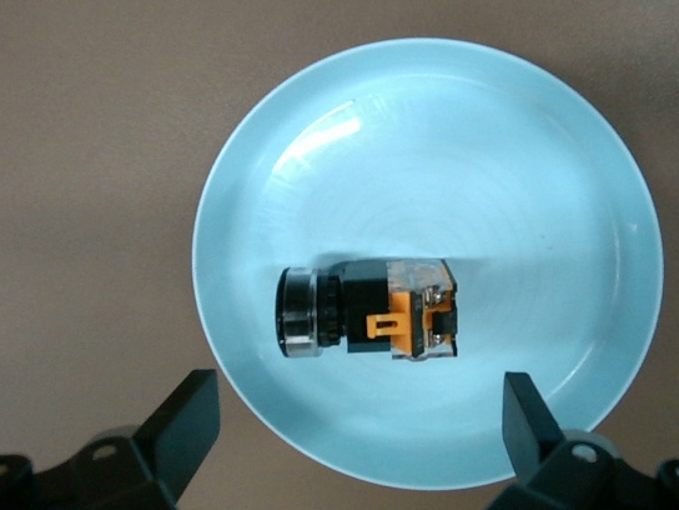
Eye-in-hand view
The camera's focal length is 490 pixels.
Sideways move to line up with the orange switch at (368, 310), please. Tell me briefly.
0.2 centimetres to the right.
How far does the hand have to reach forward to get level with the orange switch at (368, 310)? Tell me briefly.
1.5 centimetres more.
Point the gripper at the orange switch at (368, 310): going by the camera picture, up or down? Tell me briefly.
Up from the camera's view.
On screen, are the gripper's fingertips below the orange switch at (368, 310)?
Yes.
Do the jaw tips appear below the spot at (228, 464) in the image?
No.
